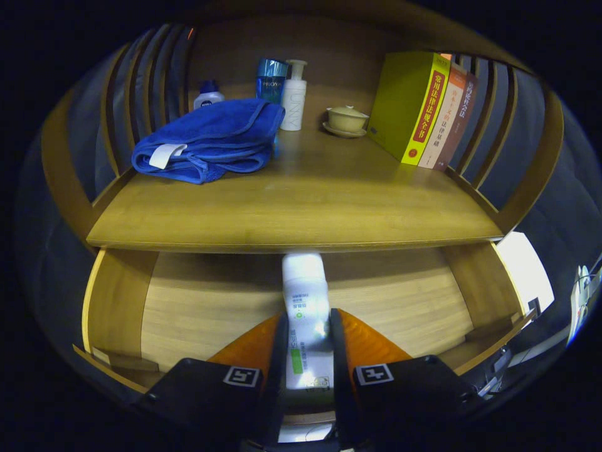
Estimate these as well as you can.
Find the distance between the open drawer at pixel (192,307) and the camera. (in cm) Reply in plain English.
Measured from the camera, the open drawer at pixel (192,307) is 22.1 centimeters away.
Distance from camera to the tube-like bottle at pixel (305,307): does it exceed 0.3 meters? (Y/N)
N
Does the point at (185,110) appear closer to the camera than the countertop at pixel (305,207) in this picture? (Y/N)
N
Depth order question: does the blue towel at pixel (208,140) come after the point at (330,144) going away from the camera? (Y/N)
N
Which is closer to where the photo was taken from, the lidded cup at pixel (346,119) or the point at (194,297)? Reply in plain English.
In the comparison between the lidded cup at pixel (346,119) and the point at (194,297), the closer to the camera is the point at (194,297).
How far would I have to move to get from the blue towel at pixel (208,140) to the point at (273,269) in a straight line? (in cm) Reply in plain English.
Measured in 3D, the distance from the blue towel at pixel (208,140) to the point at (273,269) is 20.6 centimeters.
